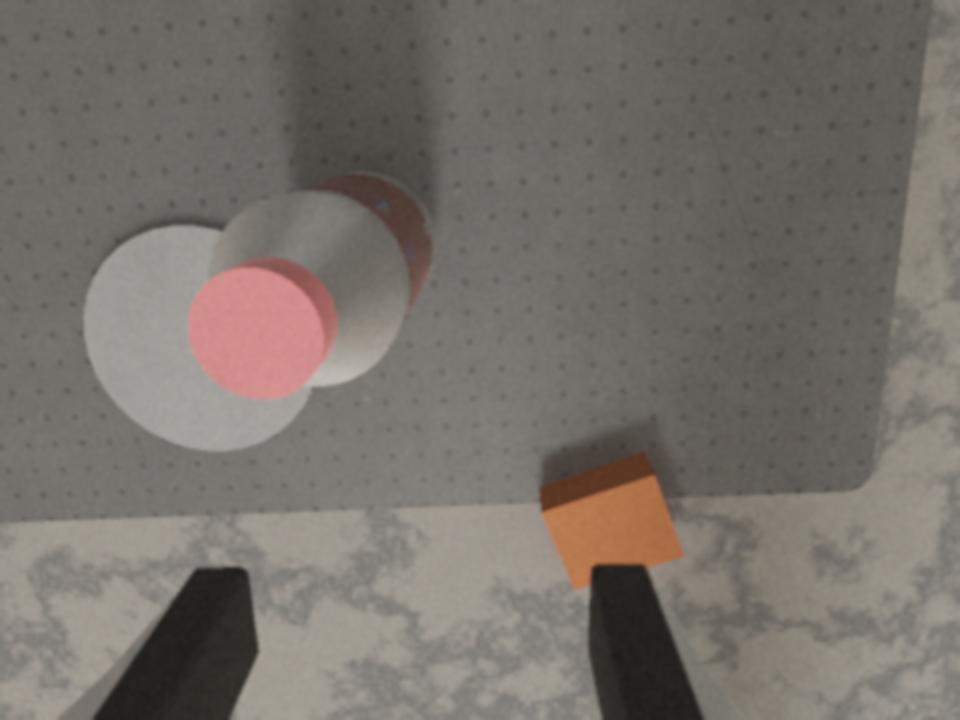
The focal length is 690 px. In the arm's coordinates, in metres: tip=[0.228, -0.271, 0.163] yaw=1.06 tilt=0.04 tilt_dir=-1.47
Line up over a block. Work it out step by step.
Block: at (610, 518)
Going straight down, the gripper lands at: (479, 297)
Error right in the picture ≈ 0.054 m
Error up in the picture ≈ -0.088 m
Picture right, in the arm's axes = (cos(yaw), sin(yaw)) = (cos(1.06), sin(1.06)) = (0.489, 0.872)
Picture up, in the arm's axes = (-sin(yaw), cos(yaw)) = (-0.872, 0.489)
Move = error right · picture right + error up · picture up = 0.054 · (0.489, 0.872) + (-0.088) · (-0.872, 0.489) = (0.103, 0.004) m
Goal = tip + move = (0.228, -0.271) + (0.103, 0.004) = (0.331, -0.267) m
Distance to move = √(0.103² + 0.004²) = 0.103 m
Lined up before moving (within 0.02 m)? 0.103 ≥ 0.02, so no
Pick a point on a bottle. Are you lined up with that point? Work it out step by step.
Bottle: at (312, 285)
Going straight down, the gripper lands at: (479, 297)
Error right in the picture ≈ -0.031 m
Error up in the picture ≈ 0.032 m
Picture right, in the arm's axes = (cos(yaw), sin(yaw)) = (cos(1.06), sin(1.06)) = (0.489, 0.872)
Picture up, in the arm's axes = (-sin(yaw), cos(yaw)) = (-0.872, 0.489)
Move = error right · picture right + error up · picture up = -0.031 · (0.489, 0.872) + 0.032 · (-0.872, 0.489) = (-0.043, -0.011) m
Goal = tip + move = (0.228, -0.271) + (-0.043, -0.011) = (0.185, -0.282) m
Distance to move = √((-0.043)² + (-0.011)²) = 0.044 m
Lined up (within 0.02 m)? 0.044 ≥ 0.02, so no
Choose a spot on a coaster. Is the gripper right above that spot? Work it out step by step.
Coaster: at (158, 347)
Going straight down, the gripper lands at: (479, 297)
Error right in the picture ≈ -0.132 m
Error up in the picture ≈ -0.020 m
Picture right, in the arm's axes = (cos(yaw), sin(yaw)) = (cos(1.06), sin(1.06)) = (0.489, 0.872)
Picture up, in the arm's axes = (-sin(yaw), cos(yaw)) = (-0.872, 0.489)
Move = error right · picture right + error up · picture up = -0.132 · (0.489, 0.872) + (-0.020) · (-0.872, 0.489) = (-0.047, -0.125) m
Goal = tip + move = (0.228, -0.271) + (-0.047, -0.125) = (0.181, -0.396) m
Distance to move = √((-0.047)² + (-0.125)²) = 0.134 m
Lined up (within 0.02 m)? 0.134 ≥ 0.02, so no
